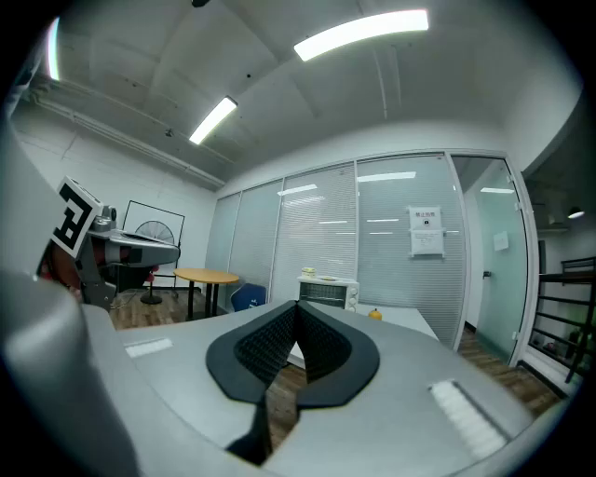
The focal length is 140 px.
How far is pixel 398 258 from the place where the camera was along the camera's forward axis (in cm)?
113.4

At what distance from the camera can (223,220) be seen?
110.19 inches

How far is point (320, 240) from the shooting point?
1.583m

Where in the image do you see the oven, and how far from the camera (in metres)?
(329, 291), 1.057 metres

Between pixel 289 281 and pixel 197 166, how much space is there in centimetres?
344.2

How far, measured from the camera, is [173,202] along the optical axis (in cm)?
243.0

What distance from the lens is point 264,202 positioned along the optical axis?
2221 mm

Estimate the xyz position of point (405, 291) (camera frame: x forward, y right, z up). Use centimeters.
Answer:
(103.7, 97.8, -52.8)

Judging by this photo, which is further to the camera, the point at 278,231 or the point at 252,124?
the point at 252,124

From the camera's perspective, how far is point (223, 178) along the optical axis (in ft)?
11.050

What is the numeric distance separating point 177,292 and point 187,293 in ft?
0.775

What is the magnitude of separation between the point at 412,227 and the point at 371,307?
0.831 m

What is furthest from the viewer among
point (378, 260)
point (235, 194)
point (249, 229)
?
point (235, 194)

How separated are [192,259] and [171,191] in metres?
1.591

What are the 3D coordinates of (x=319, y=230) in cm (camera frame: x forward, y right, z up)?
(161.3, 25.5, 3.1)

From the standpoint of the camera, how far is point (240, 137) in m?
2.679

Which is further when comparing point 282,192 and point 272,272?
point 282,192

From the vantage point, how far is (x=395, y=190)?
4.096 ft
